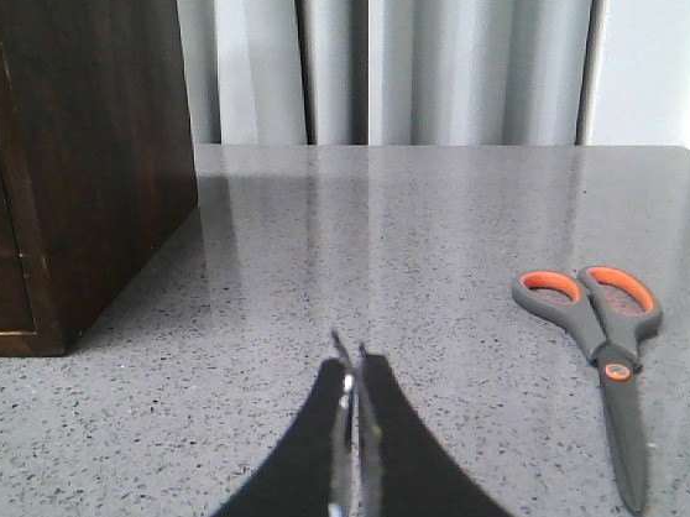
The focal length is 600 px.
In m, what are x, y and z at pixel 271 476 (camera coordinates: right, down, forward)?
(-0.009, 0.027, 0.077)

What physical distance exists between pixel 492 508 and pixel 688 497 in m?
0.196

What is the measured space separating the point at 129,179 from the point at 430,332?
0.210m

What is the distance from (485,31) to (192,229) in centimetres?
40.9

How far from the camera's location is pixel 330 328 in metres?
0.337

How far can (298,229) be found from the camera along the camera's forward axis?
1.576ft

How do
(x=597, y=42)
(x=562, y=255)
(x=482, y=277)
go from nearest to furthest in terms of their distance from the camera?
(x=482, y=277) → (x=562, y=255) → (x=597, y=42)

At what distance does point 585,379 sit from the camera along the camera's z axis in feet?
0.950

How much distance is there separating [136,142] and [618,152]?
21.13 inches

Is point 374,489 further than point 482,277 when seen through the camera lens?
No

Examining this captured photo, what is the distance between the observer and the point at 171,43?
452 millimetres

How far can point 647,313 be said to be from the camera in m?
0.323

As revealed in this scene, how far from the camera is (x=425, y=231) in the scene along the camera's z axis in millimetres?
471

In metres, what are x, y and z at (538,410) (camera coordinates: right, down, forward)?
(0.085, 0.066, 0.269)

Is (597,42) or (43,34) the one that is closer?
(43,34)

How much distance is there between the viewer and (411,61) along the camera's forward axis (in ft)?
2.327

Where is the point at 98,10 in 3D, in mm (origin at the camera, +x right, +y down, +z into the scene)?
(-137, -138, 336)

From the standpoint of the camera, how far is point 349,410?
9.4 centimetres

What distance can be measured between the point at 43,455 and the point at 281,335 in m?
0.124

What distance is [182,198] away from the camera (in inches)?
19.23

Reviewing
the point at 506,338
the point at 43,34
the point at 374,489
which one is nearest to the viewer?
the point at 374,489

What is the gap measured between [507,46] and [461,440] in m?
0.566

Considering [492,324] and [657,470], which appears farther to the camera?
[492,324]
